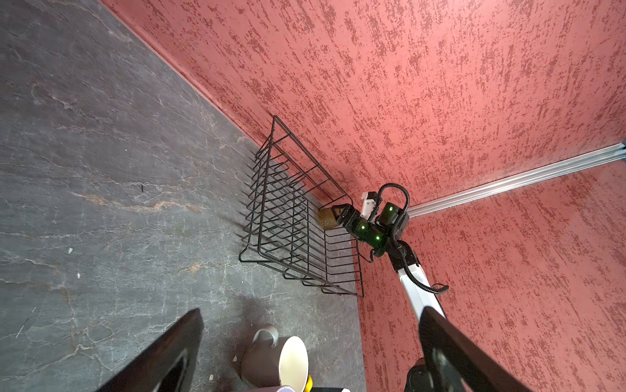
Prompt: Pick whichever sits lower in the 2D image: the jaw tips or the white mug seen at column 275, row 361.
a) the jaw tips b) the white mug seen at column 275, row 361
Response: b

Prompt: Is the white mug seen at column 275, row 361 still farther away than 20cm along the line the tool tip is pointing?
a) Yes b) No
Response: b

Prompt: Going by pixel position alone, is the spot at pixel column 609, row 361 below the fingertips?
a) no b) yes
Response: b

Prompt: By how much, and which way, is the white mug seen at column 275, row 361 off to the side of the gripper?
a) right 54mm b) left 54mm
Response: b

